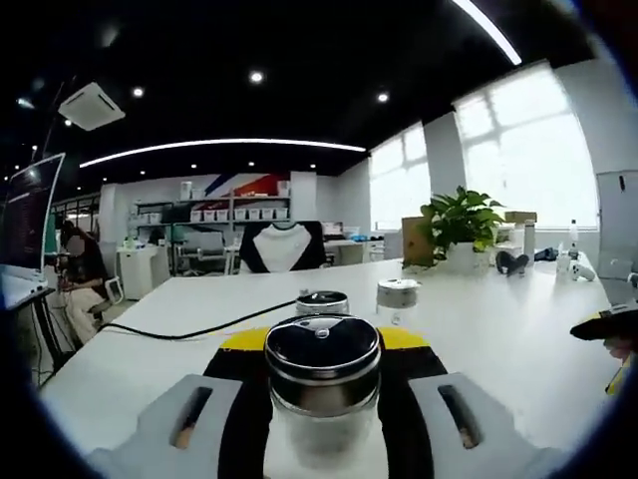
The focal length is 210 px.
Estimate the distance that separates the spot at (x=371, y=391) and the spot at (x=453, y=250). (Unit: mm)
About 842 millimetres.
Estimate the distance that separates the spot at (x=153, y=265) and the spot at (x=410, y=172). (Unit: mm)
About 4585 millimetres.
Estimate the distance that separates the spot at (x=192, y=193) and the spot at (x=286, y=373). (Unit: mm)
About 5495 millimetres.
Tell me how much more distant the spot at (x=274, y=226) is than the spot at (x=371, y=391). (Unit: mm)
About 1101 millimetres.
How far is the spot at (x=410, y=172) from me, looking through this camera in mm?
About 3208 millimetres.
I'd like the distance from the camera to the spot at (x=153, y=265). (Unit: mm)
About 2547 millimetres.
